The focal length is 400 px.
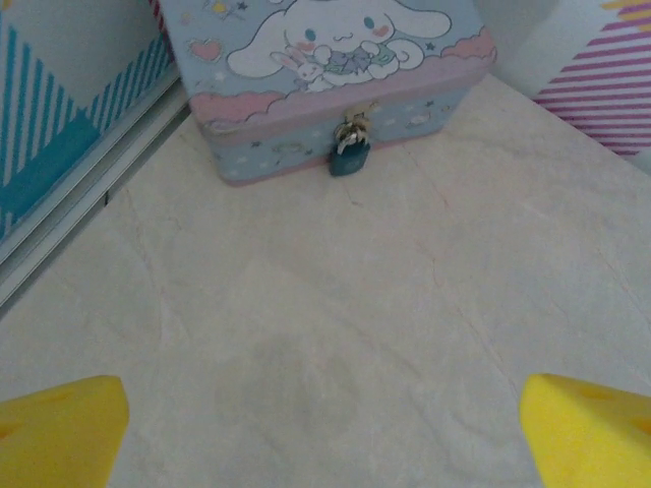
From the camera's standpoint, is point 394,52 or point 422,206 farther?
point 422,206

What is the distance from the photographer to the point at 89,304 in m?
0.242

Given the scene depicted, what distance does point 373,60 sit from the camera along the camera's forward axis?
8.49 inches

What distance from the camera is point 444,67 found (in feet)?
0.719

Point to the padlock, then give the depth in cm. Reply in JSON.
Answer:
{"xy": [351, 158], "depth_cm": 25.5}

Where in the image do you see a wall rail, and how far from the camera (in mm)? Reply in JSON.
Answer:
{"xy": [81, 173], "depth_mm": 296}

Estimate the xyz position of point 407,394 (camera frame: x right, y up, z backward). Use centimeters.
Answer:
(5.4, -9.2, -24.6)

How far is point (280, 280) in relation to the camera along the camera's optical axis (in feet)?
0.842

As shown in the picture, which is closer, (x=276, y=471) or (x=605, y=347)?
(x=276, y=471)

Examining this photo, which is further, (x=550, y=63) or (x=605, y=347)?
(x=550, y=63)

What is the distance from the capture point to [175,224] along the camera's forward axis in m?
0.260

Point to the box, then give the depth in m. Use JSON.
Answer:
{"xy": [275, 132], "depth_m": 0.214}

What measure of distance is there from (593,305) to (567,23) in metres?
0.189

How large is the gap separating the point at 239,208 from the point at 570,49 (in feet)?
0.825

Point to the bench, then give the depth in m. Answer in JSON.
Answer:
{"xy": [356, 325], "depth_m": 0.254}

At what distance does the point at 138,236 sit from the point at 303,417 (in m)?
0.153

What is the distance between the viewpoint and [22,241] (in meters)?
0.274

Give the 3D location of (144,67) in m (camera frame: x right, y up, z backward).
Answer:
(-0.140, 0.143, -0.318)

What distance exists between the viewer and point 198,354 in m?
0.241

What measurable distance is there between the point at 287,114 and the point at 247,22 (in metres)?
0.058

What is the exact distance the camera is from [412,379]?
0.248 metres
